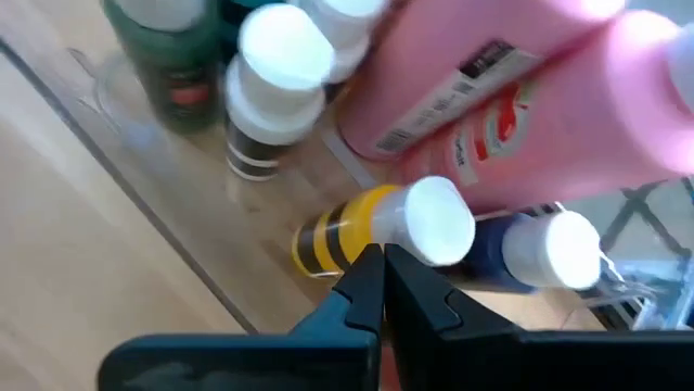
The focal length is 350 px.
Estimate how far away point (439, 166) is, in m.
0.16
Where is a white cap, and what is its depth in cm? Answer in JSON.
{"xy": [550, 248], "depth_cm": 11.9}
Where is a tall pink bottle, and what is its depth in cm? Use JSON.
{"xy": [461, 47], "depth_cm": 11.1}
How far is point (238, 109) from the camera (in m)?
0.12
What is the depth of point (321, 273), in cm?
16.4
